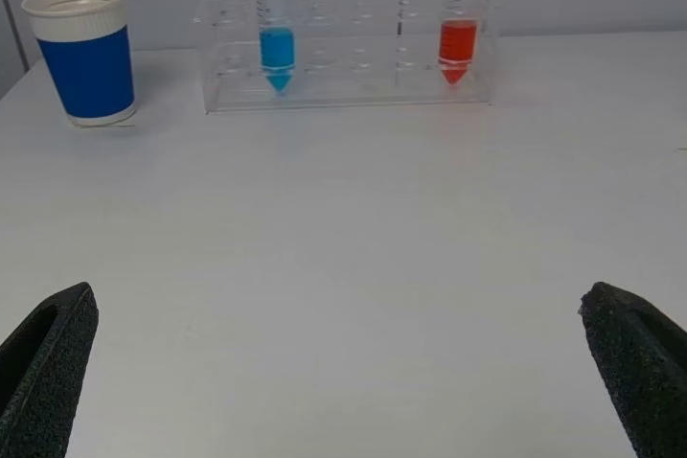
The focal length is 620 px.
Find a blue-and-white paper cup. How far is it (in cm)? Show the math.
Pixel: (77, 14)
Edge pixels: (45, 59), (128, 52)
Span in the image = sqrt((128 - 45)^2 + (59 - 52)^2) = 83 px
Physical span: about 6.5 cm
Depth = focal length * physical span / span in the image = 620 * 6.5 / 83 = 48.6 cm
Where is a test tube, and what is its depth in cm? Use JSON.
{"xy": [277, 41], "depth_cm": 50.5}
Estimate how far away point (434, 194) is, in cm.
41.4
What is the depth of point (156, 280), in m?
0.355
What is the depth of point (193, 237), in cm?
38.7
